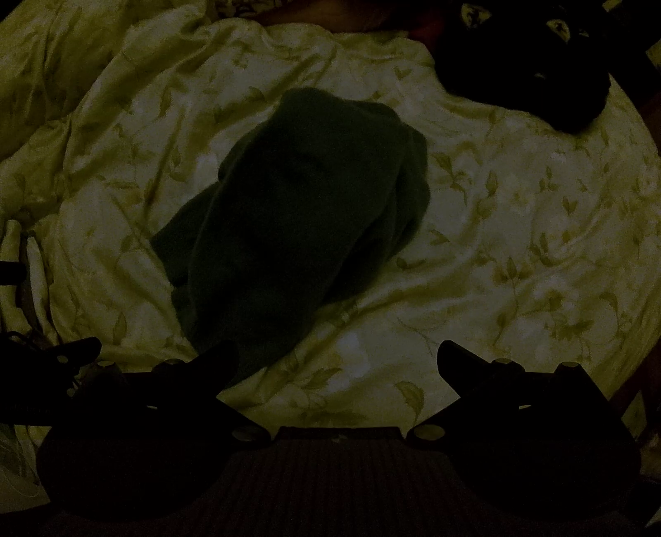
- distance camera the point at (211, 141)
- Around 36.1 cm
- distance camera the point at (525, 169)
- Around 36.2 cm
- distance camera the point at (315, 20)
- Around 39.0 cm
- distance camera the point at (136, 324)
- Around 31.2 cm
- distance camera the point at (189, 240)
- Around 32.5 cm
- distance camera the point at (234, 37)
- Around 37.6 cm
